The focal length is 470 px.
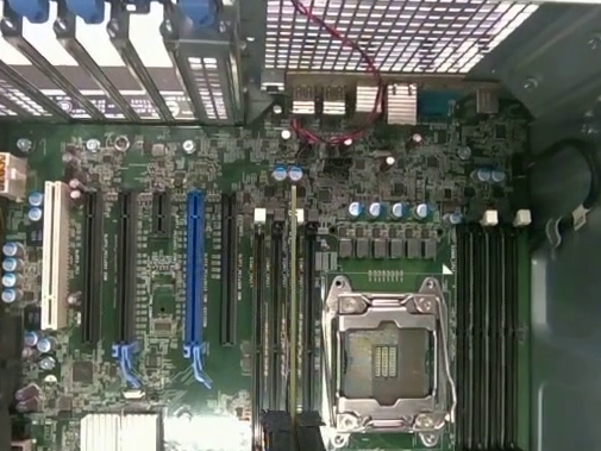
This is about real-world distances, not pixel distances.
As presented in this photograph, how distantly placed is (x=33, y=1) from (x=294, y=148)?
0.527 ft

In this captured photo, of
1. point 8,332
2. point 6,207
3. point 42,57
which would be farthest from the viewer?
point 6,207

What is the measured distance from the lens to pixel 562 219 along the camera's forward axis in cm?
27.5

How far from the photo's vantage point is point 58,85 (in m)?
0.226

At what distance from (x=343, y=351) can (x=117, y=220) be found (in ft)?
0.520

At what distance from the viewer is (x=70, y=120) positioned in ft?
0.913

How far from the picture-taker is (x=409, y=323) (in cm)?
28.3

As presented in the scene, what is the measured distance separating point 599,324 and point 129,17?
26.3 centimetres

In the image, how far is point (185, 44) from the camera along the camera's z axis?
183mm

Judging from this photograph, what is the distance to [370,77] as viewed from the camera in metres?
0.268

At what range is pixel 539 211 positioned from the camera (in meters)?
0.296

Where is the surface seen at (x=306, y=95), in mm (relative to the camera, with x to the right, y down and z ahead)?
(3, -75, 278)

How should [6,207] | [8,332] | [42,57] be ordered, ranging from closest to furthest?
[42,57], [8,332], [6,207]

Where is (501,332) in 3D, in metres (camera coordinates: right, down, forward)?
(0.124, 0.067, 0.294)

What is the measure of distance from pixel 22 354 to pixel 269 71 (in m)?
0.215

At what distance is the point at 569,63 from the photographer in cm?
21.2

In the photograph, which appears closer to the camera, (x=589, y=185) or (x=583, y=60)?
(x=583, y=60)

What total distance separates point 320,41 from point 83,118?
148 millimetres

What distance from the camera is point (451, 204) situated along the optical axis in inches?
11.79

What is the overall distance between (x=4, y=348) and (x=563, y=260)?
1.055 feet

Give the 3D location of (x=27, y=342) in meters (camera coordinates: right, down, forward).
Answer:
(-0.160, 0.068, 0.260)

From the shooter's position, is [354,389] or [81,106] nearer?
[81,106]

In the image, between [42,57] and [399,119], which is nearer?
[42,57]
